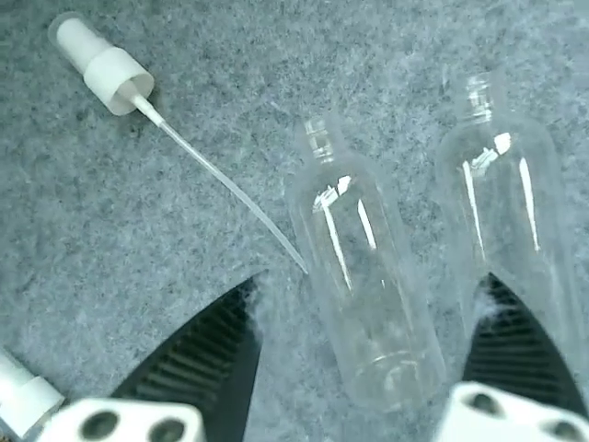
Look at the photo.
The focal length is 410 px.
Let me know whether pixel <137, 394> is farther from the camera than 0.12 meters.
no
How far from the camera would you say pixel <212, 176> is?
approximately 0.187 meters
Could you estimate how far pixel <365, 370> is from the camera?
approximately 0.192 meters
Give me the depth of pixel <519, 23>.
approximately 0.169 meters
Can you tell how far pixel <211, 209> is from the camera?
approximately 0.189 meters
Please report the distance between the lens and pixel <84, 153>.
approximately 0.190 meters
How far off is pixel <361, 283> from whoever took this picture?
approximately 0.187 meters
